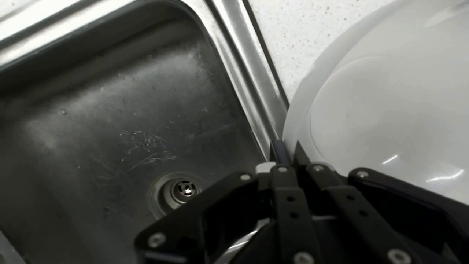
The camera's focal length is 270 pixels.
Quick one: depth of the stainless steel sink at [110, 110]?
Around 44 centimetres.
